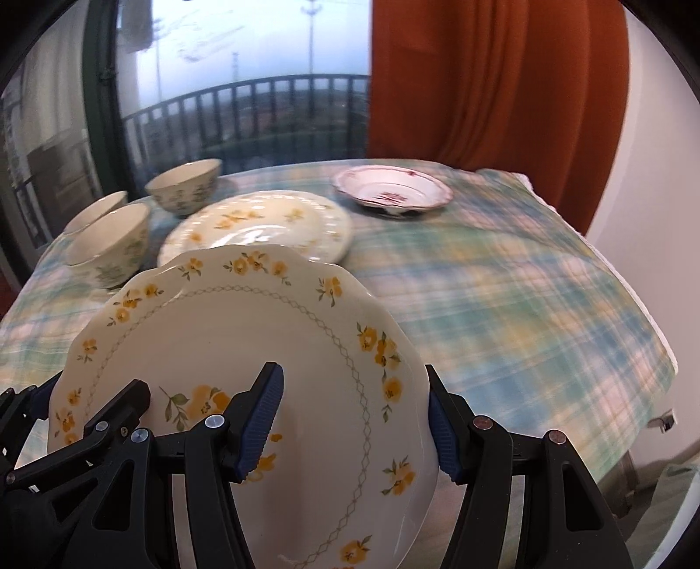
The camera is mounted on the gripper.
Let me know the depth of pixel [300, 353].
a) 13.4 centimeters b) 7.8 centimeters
a

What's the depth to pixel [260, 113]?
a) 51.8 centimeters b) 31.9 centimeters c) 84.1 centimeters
a

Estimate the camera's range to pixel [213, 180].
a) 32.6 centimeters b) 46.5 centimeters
a

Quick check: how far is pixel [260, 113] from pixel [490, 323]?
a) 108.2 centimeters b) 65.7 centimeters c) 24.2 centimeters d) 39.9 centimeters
b

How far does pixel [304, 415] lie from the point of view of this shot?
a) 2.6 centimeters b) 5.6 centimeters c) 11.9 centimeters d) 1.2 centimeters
c

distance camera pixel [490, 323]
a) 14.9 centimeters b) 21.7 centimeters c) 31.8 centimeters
b

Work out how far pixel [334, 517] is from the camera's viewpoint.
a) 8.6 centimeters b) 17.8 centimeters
a

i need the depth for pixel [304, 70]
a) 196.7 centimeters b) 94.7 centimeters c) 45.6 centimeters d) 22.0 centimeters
c

